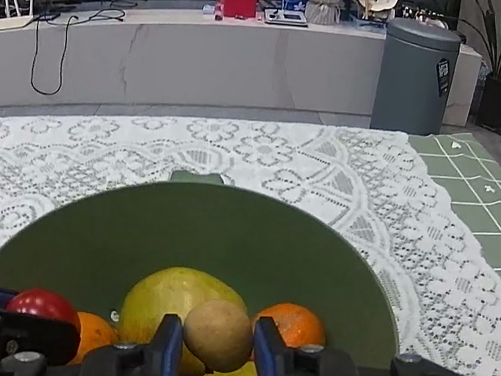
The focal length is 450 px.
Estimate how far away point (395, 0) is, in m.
1.47
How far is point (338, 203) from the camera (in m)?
0.40
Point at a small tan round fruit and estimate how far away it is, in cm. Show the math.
Pixel: (218, 336)
Edges: (217, 299), (217, 372)
Apparent size = 372 - 299 = 73 px
Real size ≈ 2.4 cm
Distance = focal length * real size / apparent size = 450 * 2.4 / 73 = 14.8 cm
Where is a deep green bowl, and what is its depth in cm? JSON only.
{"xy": [323, 248], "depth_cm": 23.5}
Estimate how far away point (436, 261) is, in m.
0.34
